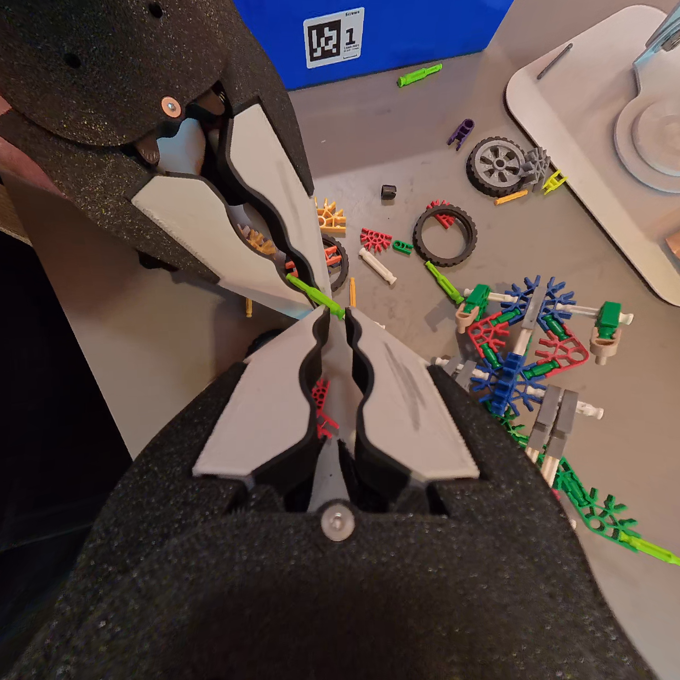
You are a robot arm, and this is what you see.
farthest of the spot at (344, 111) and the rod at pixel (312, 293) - the spot at (344, 111)
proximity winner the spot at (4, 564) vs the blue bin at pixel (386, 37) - the spot at (4, 564)
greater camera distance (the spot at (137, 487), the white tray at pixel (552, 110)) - the white tray at pixel (552, 110)
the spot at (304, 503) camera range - 18 centimetres
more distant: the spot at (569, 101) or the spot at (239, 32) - the spot at (569, 101)
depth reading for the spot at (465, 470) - 6 centimetres
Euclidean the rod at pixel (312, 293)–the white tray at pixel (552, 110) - 25 centimetres
